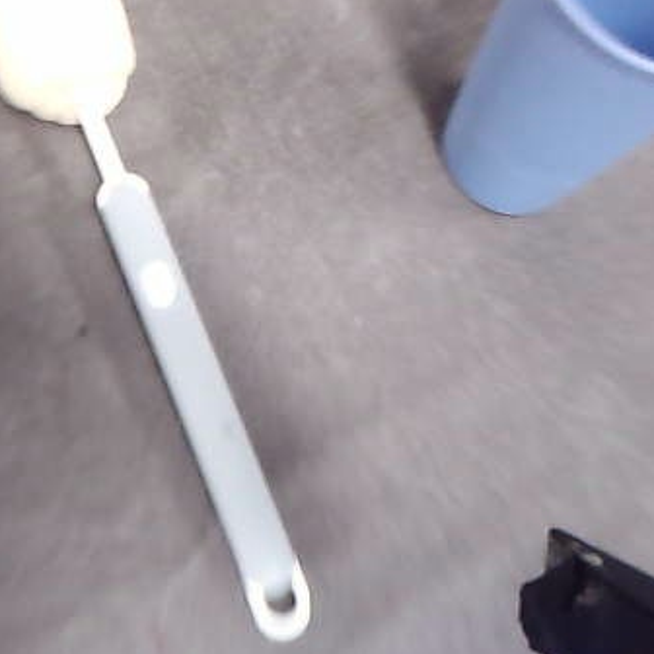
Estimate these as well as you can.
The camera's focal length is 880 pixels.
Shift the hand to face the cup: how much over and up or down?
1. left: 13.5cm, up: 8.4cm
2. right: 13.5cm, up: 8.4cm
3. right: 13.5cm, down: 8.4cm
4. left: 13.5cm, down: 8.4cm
2
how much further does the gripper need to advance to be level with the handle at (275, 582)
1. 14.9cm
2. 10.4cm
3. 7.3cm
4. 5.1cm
1
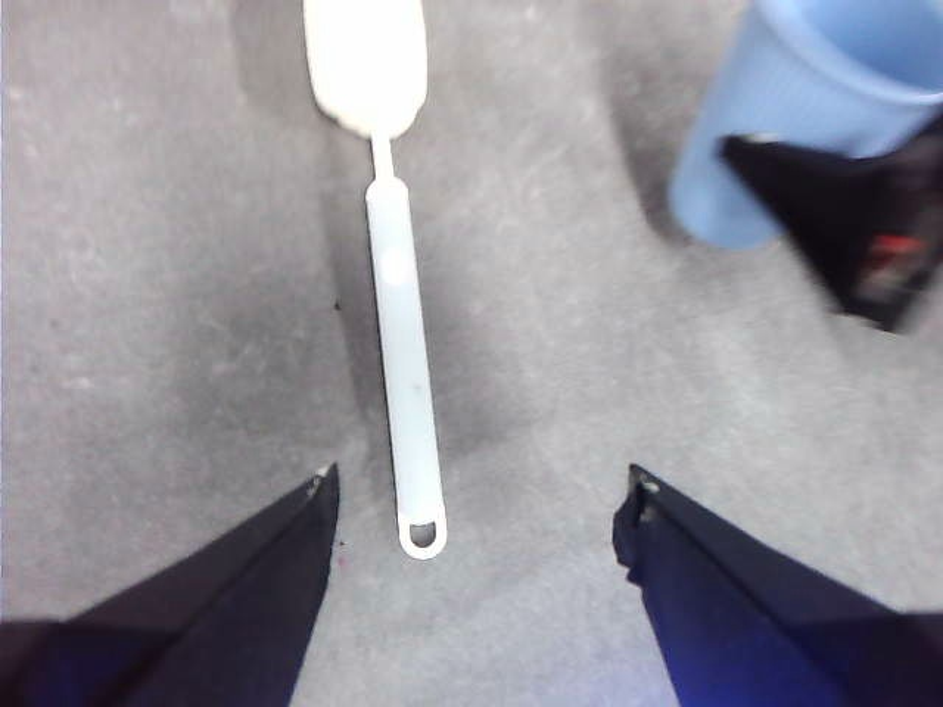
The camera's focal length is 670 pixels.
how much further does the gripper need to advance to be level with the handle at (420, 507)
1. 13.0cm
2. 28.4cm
1
